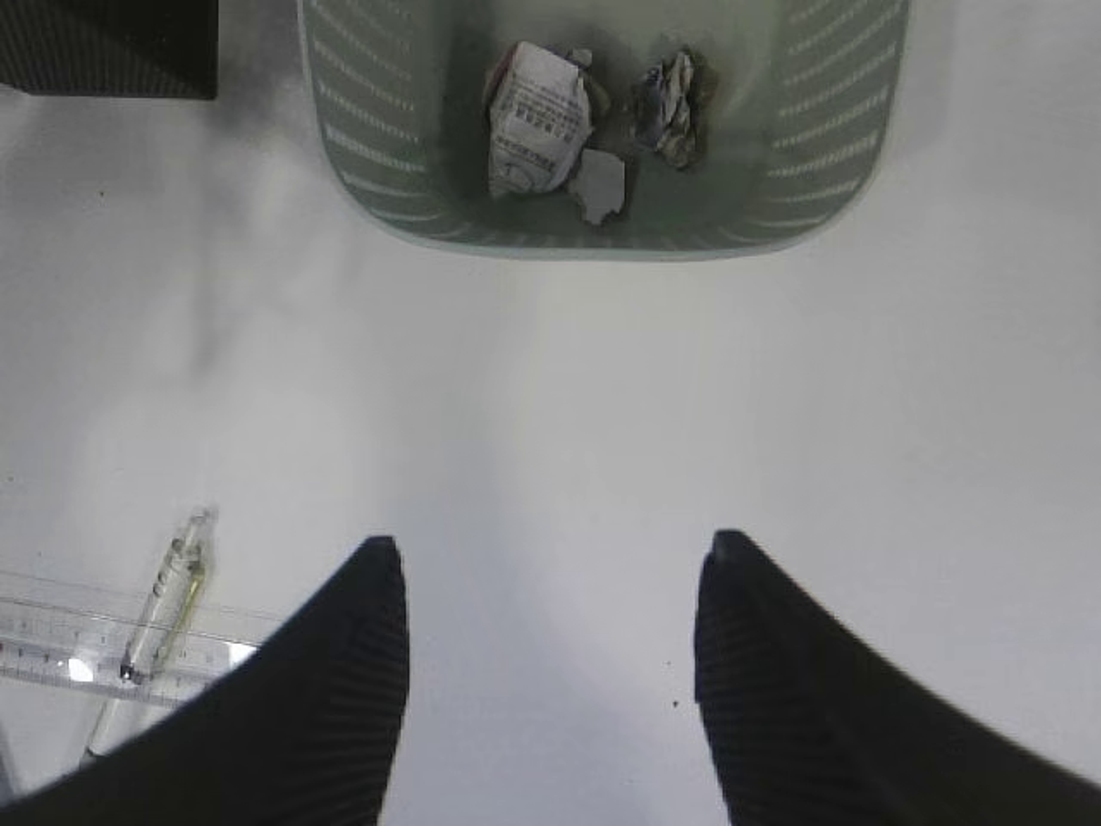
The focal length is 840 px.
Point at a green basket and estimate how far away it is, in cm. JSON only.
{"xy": [809, 67], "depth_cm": 27.9}
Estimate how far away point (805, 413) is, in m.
0.308
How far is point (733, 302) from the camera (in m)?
0.307
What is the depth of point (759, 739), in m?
0.091
